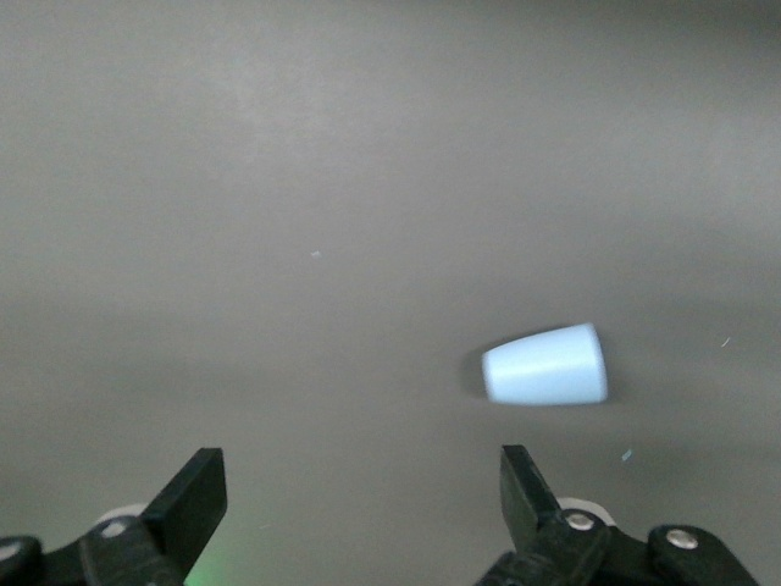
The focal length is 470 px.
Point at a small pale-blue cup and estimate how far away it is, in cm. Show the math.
Position in the image: (554, 366)
Edges: (486, 384), (603, 360)
Apparent size = sqrt((603 - 486)^2 + (384 - 360)^2) = 119 px
Real size: about 12.1 cm
Distance from the camera = focal length * real size / apparent size = 470 * 12.1 / 119 = 47.8 cm
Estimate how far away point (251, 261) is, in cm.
53.9
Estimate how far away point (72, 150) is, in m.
0.543
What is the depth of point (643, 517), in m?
0.531
